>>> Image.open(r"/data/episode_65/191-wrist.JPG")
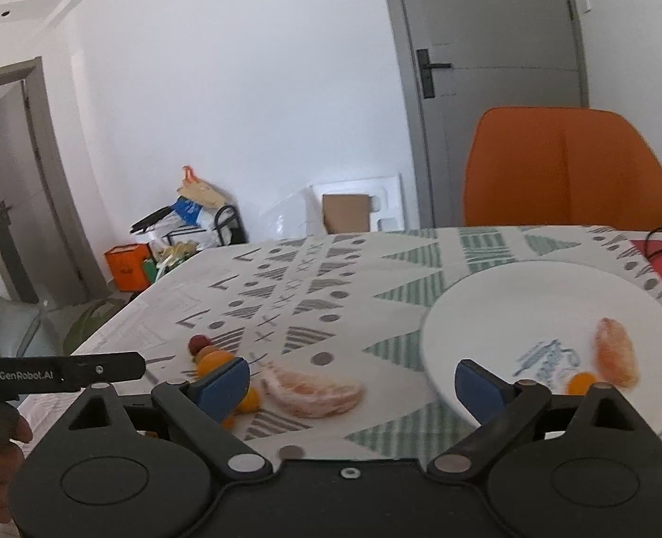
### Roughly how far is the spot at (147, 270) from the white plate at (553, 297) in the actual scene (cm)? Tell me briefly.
236.2 cm

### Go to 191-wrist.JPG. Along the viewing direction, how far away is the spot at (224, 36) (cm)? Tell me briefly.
150.7 cm, roughly.

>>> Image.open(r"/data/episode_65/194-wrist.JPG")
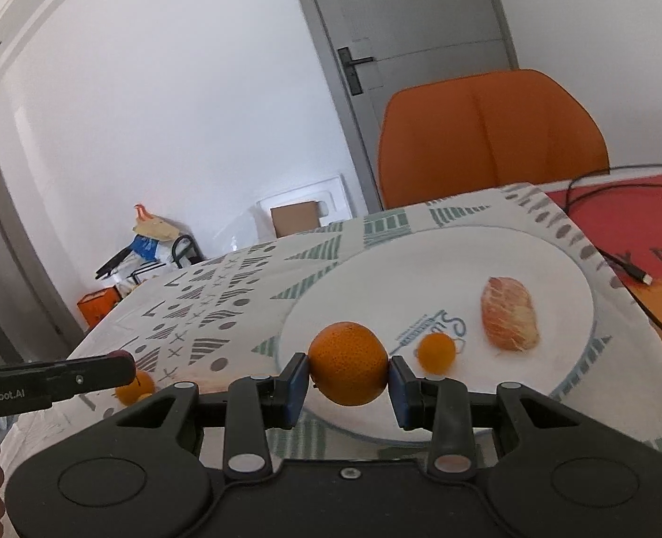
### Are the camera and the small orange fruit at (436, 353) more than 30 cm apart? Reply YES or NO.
NO

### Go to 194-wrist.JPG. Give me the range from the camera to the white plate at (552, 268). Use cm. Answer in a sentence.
It's about 20.5 cm away.

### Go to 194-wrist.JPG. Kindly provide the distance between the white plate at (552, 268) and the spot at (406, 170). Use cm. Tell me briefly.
45.9 cm or so.

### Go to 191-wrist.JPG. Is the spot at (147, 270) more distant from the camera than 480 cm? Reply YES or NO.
NO

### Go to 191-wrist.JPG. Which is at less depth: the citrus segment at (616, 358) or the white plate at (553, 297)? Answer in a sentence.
The citrus segment sits closer.

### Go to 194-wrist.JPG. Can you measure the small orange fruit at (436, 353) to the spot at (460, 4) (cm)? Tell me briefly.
Close to 165.8 cm.

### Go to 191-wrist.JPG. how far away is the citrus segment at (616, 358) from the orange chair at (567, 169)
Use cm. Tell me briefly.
Best guess: 57.5 cm.

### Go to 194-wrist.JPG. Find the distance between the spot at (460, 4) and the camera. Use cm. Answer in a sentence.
It's roughly 117.1 cm from the lens.

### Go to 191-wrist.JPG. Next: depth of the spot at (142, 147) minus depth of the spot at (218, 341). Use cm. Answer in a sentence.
The spot at (142, 147) sits 161.6 cm further back.

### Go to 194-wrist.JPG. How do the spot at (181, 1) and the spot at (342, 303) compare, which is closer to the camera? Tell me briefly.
Closer: the spot at (342, 303)

